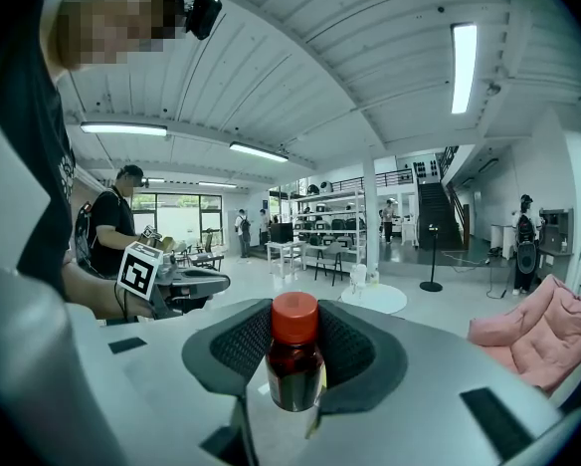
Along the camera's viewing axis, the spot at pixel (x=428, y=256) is 9.4 feet out.
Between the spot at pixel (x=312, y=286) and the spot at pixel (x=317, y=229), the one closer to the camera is the spot at pixel (x=312, y=286).
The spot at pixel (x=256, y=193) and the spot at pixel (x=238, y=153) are 7.0 feet apart.
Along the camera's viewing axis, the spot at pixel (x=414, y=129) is 6.5 feet out.
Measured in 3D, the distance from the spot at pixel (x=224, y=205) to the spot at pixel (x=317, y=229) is 11.4 feet.
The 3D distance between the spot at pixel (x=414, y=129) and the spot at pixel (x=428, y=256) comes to 9.4 feet.
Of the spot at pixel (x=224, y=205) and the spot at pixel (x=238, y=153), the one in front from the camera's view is the spot at pixel (x=238, y=153).
